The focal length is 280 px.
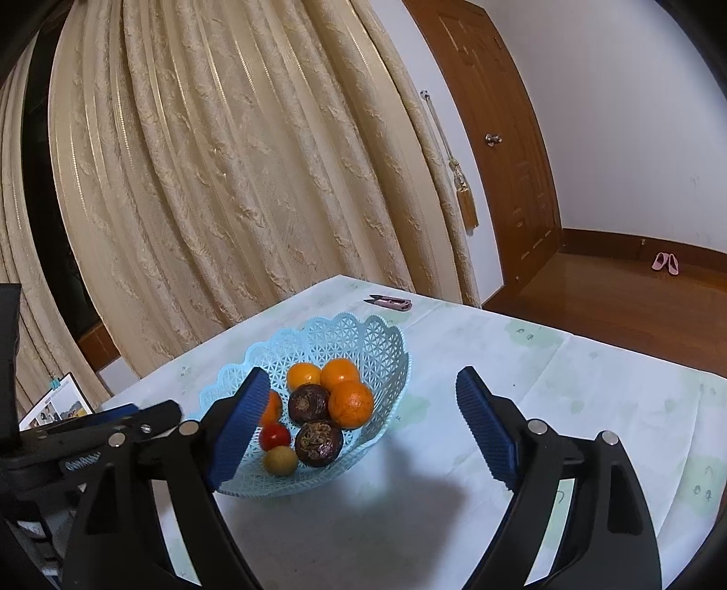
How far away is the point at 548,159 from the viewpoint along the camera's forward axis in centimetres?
163.5

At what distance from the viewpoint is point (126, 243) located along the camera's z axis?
1.685 ft

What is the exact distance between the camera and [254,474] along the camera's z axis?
178 mm

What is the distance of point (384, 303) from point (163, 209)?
66.5 cm

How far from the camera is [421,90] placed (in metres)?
0.980

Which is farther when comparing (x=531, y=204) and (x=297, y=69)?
(x=531, y=204)

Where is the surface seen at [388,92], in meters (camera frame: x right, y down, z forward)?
(0.095, -0.690, 0.750)

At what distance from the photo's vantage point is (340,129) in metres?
0.733

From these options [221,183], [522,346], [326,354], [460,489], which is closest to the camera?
[460,489]

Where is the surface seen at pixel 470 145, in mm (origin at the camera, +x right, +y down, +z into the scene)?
(555, -764, 1176)

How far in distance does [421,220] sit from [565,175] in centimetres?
171.1

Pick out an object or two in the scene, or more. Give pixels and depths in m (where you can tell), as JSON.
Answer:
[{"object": "small yellow-green fruit", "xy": [281, 461], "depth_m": 0.179}, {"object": "light blue lattice basket", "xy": [373, 345], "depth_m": 0.269}, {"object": "photo sheet", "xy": [59, 404]}, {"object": "pink nail clipper", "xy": [393, 302], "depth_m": 0.409}, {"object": "pale patterned cloth", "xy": [568, 386], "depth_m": 0.164}, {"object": "small red fruit", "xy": [274, 436], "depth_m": 0.205}]

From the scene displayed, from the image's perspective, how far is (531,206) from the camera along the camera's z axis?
1547 mm

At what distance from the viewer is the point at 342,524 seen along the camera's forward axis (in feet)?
0.457

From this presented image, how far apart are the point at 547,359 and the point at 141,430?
299mm

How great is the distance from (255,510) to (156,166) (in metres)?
0.713

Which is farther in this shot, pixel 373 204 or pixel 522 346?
pixel 373 204

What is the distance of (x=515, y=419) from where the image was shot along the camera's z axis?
7.2cm
